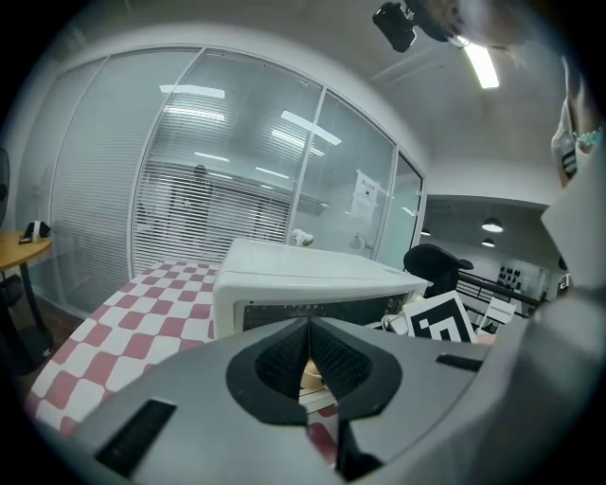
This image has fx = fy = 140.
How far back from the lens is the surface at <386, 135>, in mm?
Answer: 1241 mm
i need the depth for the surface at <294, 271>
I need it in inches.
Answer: 7.1 in
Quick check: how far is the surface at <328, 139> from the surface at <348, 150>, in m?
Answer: 0.224 m
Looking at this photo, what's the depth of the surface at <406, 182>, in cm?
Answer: 159.5 cm
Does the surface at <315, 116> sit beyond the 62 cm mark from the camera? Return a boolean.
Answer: True
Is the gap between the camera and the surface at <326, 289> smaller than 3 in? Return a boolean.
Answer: False
